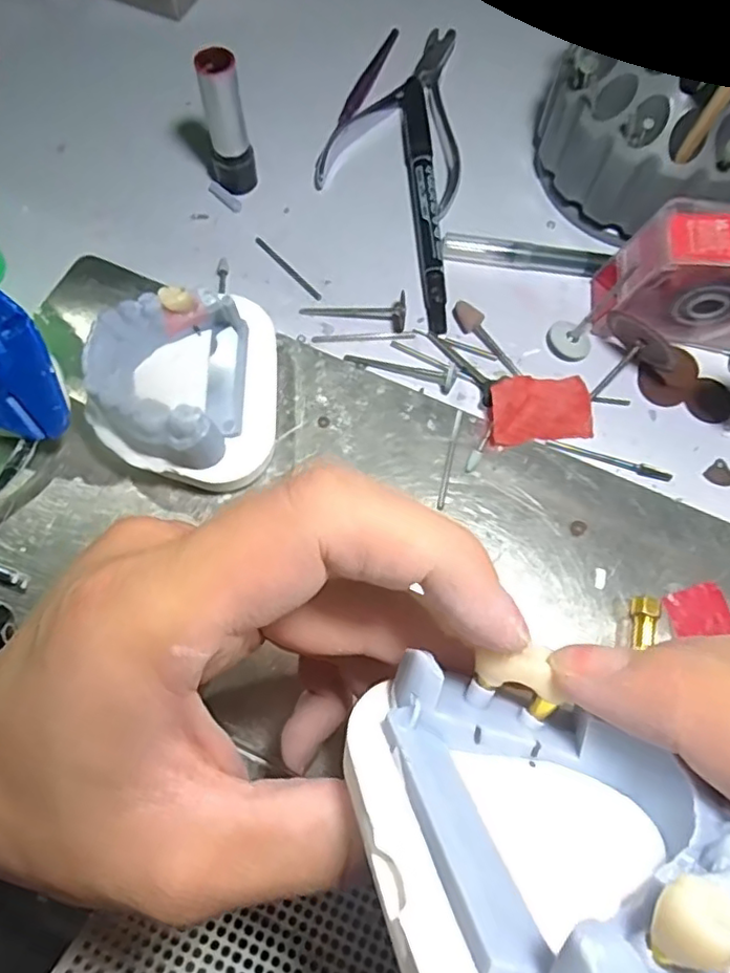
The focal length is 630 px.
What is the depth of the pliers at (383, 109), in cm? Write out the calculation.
Opposite edges: (436, 29), (436, 223)
Real span across the line of sight ≈ 9.5 cm
Apparent span = 223 - 29 = 194 px
Depth = focal length · real span / apparent span = 630 · 9.5 / 194 = 30.9 cm
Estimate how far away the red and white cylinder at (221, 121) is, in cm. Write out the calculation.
Opposite edges: (213, 46), (239, 196)
Real span across the line of sight ≈ 6.5 cm
Apparent span = √((239 - 213)² + (196 - 46)²) = 152 px
Depth = focal length · real span / apparent span = 630 · 6.5 / 152 = 26.9 cm
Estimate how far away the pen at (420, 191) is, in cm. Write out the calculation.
Opposite edges: (409, 77), (439, 335)
Real span across the line of sight ≈ 12.0 cm
Apparent span = √((439 - 409)² + (335 - 77)²) = 260 px
Depth = focal length · real span / apparent span = 630 · 12.0 / 260 = 29.1 cm
